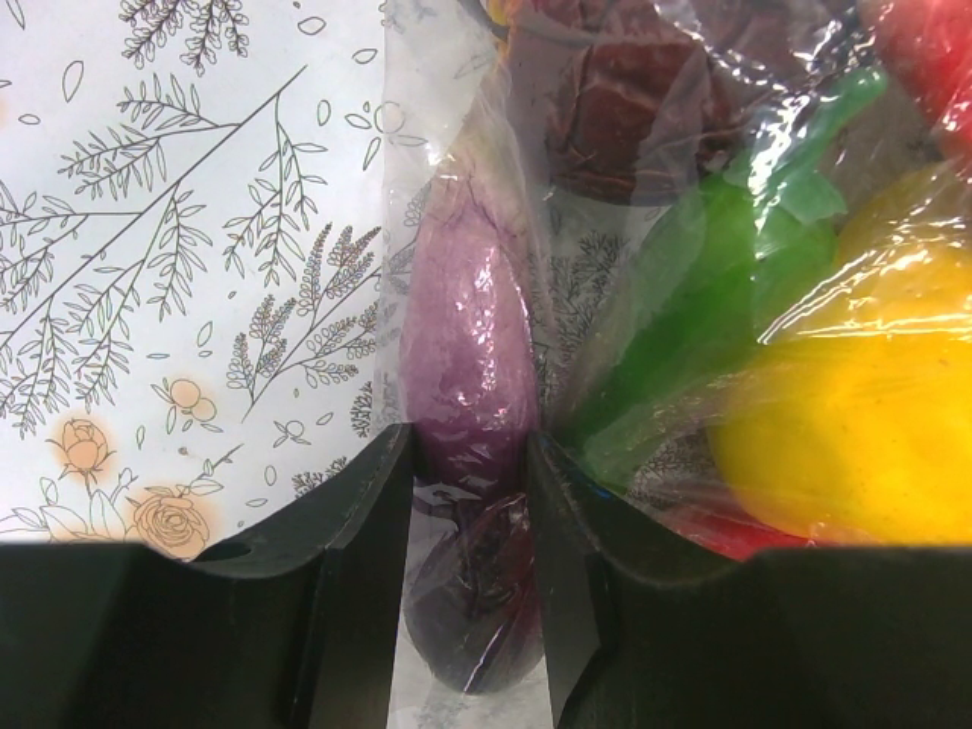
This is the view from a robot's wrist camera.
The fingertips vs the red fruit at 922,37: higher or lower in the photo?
lower
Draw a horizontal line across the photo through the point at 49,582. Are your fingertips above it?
yes
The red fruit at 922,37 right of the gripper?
yes
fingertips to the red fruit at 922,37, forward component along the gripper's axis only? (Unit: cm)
around 1.9 cm
